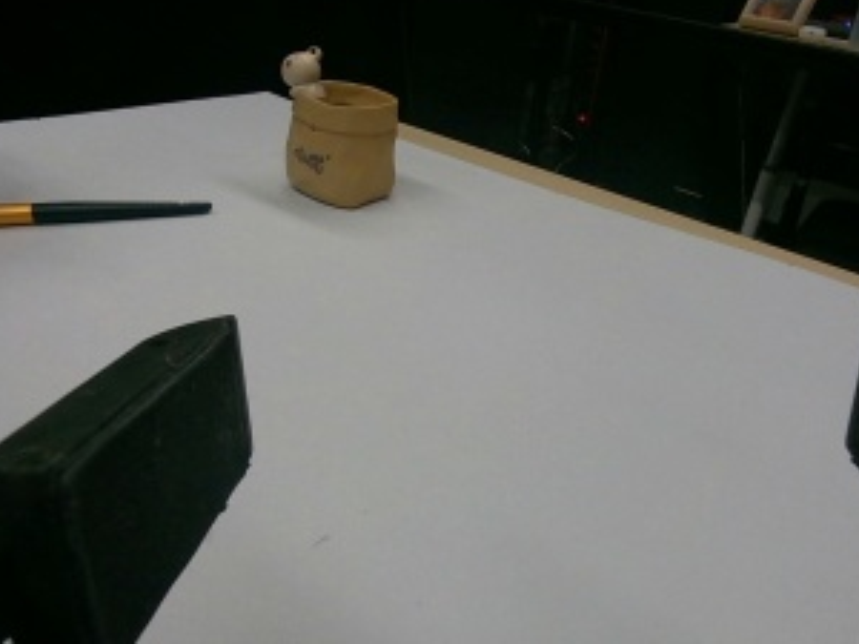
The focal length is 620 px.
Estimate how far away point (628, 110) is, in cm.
201.2
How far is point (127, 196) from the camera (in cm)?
43.8
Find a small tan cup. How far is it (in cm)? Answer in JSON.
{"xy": [345, 121], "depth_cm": 43.2}
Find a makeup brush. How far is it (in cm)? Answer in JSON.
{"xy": [75, 213], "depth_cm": 39.3}
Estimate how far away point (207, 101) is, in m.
0.664
